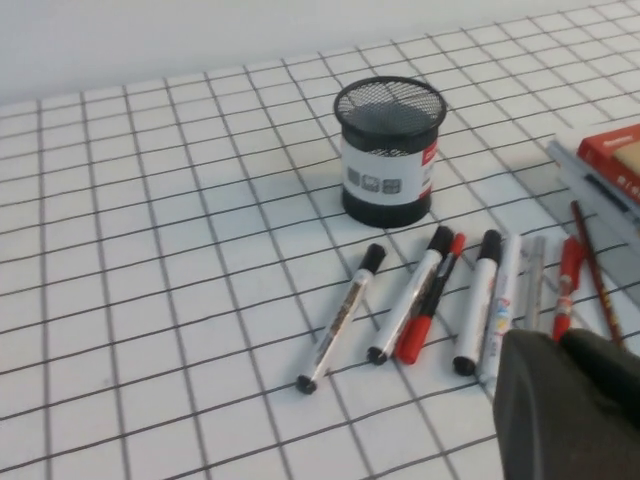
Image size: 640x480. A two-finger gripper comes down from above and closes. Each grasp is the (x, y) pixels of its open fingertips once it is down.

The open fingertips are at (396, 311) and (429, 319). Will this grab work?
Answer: No

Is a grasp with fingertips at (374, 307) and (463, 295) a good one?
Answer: No

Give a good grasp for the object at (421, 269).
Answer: [[391, 286], [454, 307]]

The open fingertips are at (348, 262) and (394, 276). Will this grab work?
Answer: No

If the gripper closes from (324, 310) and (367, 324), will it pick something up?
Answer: Yes

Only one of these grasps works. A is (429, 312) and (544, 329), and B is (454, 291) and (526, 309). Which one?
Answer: B

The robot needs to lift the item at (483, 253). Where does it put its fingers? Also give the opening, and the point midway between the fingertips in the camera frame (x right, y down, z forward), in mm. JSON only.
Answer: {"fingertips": [[453, 293], [528, 310]], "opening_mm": 55, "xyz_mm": [134, 41, 462]}

